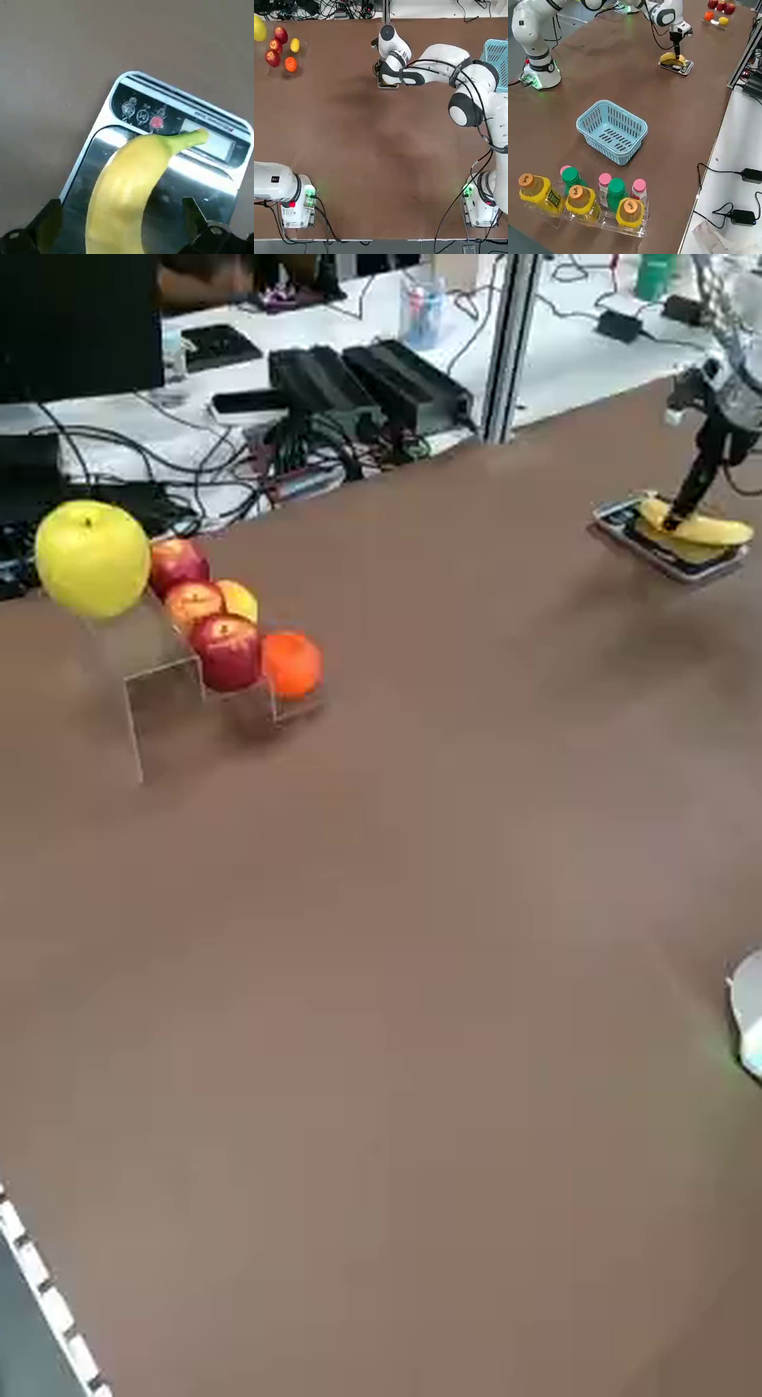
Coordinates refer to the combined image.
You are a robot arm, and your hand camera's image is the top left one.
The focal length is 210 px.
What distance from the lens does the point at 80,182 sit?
7.30 inches

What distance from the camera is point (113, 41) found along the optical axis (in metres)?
0.228

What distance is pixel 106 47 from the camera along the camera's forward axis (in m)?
0.227

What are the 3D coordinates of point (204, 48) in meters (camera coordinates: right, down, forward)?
(0.089, -0.090, 0.230)

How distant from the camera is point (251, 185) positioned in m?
0.211

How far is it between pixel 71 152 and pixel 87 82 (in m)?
0.075

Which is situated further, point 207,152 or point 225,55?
point 225,55

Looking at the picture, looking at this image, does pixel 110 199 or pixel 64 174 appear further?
pixel 64 174

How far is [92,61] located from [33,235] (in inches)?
6.79

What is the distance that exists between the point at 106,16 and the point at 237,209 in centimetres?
25.4

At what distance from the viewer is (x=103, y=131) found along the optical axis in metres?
0.193

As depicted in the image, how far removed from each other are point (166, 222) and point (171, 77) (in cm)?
14.7

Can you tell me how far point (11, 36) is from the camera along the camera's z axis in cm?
22.6

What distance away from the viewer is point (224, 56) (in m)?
0.229

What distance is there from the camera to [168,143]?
6.34 inches

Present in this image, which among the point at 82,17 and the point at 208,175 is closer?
the point at 208,175

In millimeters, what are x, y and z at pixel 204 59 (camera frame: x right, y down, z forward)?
(88, -77, 228)
